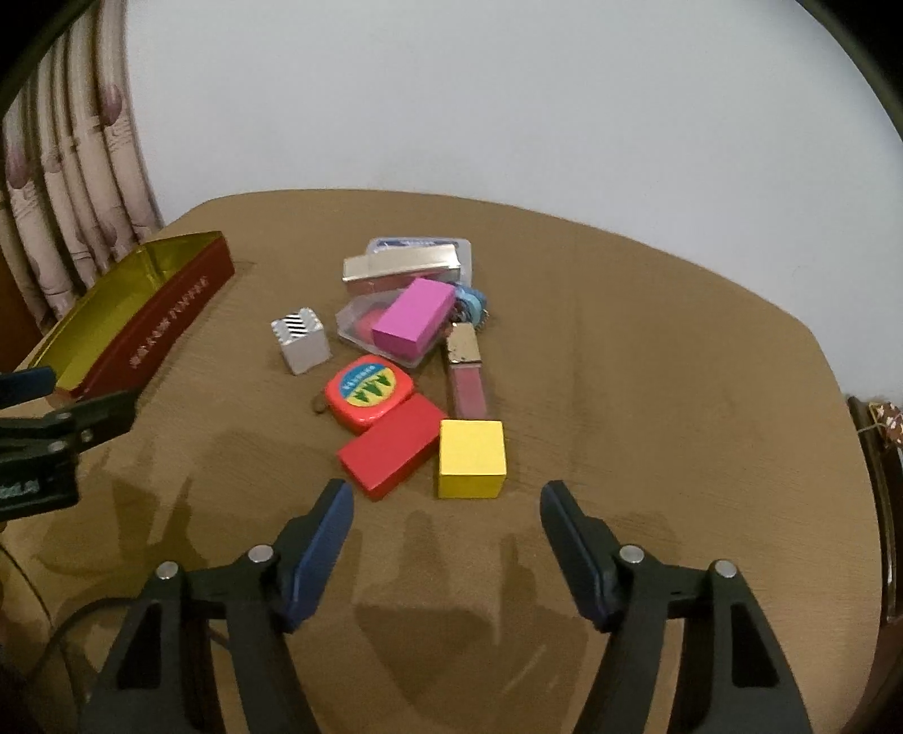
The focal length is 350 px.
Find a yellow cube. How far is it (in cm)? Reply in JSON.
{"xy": [471, 458], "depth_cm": 17.6}
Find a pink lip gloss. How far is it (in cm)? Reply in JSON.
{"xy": [467, 376], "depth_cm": 22.3}
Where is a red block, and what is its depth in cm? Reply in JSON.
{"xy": [391, 445], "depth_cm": 19.1}
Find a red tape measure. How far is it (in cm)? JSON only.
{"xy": [367, 396], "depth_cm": 20.9}
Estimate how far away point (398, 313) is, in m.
0.226
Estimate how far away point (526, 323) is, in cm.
27.7
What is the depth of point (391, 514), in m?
0.183
